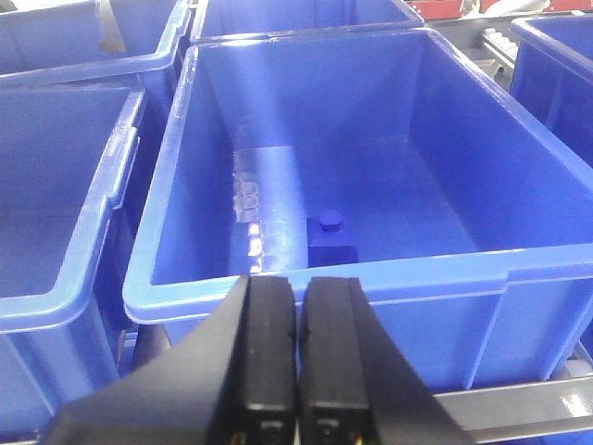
Question: Tell me how far into the scene point <572, 192> sits, measured from the camera. Report lengths in cm. No need to be exact. Return JSON.
Answer: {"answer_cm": 37}

Question: Give me the depth of point <546, 177>. Report lengths in cm. No need to be exact. Return JSON.
Answer: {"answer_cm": 40}

Question: From where the camera stands, is point <458, 61> or point <244, 336> closer? Return JSON.
Answer: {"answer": "point <244, 336>"}

Question: Checking: how far is point <269, 190> from my camera right now in cm? No need to be exact. Return JSON.
Answer: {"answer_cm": 65}

Question: is the camera less than 80 centimetres away from point <86, 362>
Return JSON.
Answer: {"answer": true}

